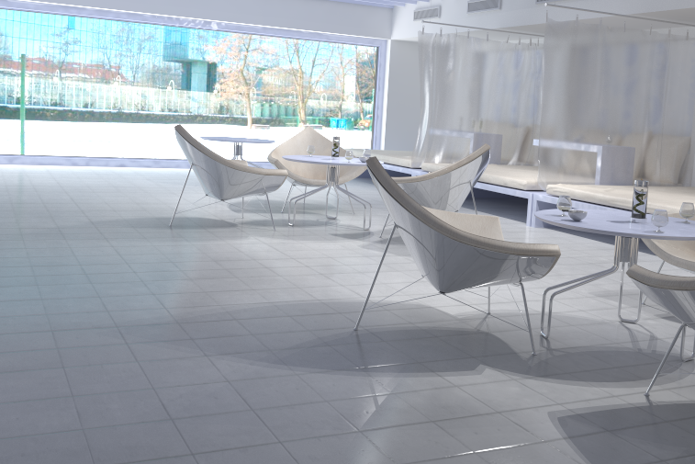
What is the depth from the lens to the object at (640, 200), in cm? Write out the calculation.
Opposite edges: (637, 179), (635, 222)
Physical size parallel to the image plane ~ 19.0 cm
Size in the image = sqrt((637 - 635)**2 + (222 - 179)**2) = 43 px
Focal length ~ 810 px
Depth = focal length * physical size / size in the image = 810 * 19.0 / 43 = 357.9 cm
